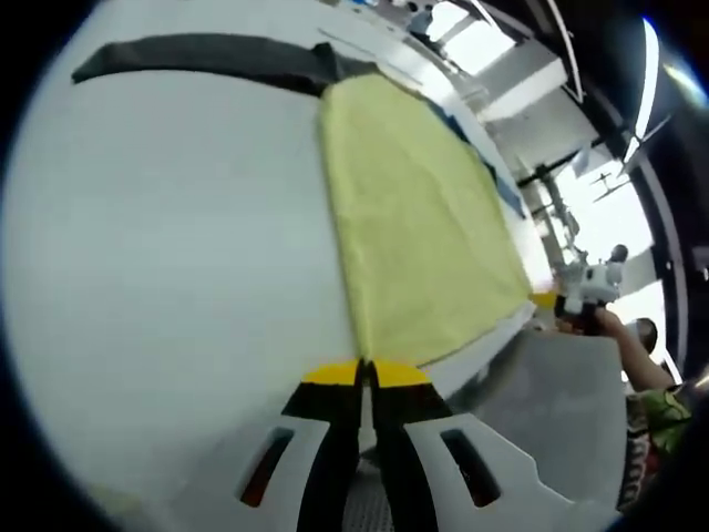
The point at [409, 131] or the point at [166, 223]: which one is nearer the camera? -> The point at [166, 223]
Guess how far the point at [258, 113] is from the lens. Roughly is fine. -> About 14 cm
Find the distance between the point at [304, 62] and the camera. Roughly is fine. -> About 19 cm
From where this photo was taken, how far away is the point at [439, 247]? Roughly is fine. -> About 21 cm
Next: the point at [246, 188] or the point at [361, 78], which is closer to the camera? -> The point at [246, 188]
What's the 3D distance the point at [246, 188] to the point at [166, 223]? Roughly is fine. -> About 5 cm
